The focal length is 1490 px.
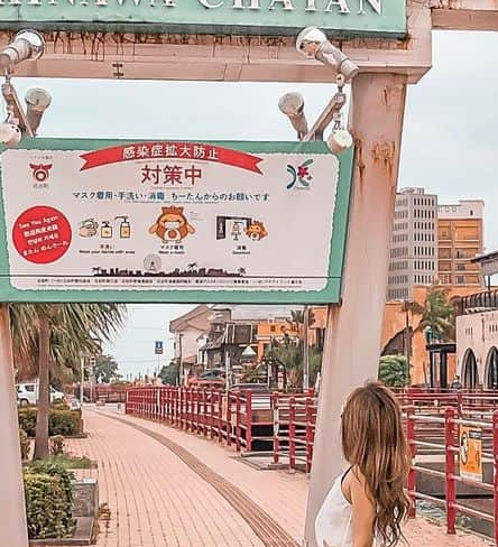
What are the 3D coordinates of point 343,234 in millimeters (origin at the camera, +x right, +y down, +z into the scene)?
(466, -190, 7306)

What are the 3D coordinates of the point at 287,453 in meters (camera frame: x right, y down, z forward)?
(0.69, 3.20, 26.68)

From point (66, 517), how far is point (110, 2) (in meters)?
8.49

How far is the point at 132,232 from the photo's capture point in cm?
715

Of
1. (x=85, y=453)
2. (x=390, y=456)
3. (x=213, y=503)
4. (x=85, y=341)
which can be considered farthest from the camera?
(x=85, y=453)

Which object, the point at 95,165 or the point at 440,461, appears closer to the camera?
the point at 95,165

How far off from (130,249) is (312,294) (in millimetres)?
909

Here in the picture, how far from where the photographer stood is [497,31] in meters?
7.71

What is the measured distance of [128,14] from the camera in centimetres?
707

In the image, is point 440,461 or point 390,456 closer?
point 390,456

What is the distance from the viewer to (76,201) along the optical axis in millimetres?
7166

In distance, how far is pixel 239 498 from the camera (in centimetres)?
1962

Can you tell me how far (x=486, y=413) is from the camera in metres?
30.5

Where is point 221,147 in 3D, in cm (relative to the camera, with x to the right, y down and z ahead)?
(-13, -61, 722)

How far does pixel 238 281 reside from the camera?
722 cm

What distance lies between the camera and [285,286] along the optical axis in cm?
727

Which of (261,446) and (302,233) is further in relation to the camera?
(261,446)

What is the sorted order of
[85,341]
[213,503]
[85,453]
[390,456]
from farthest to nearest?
[85,453]
[85,341]
[213,503]
[390,456]

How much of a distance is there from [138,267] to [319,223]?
2.98 feet

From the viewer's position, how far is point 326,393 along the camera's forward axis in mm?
7517

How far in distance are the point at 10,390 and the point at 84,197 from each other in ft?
3.55

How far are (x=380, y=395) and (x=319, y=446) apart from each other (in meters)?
2.32

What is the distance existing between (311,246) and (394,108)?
831 mm
